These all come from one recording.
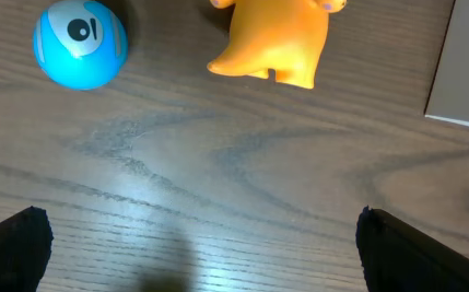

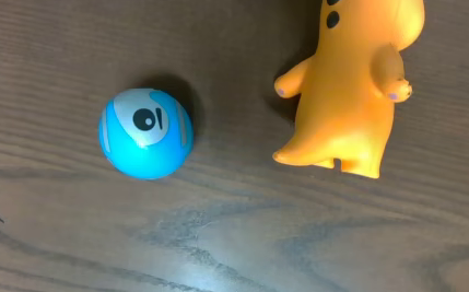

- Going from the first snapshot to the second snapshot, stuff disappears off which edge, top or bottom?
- bottom
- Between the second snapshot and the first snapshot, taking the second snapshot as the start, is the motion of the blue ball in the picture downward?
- no
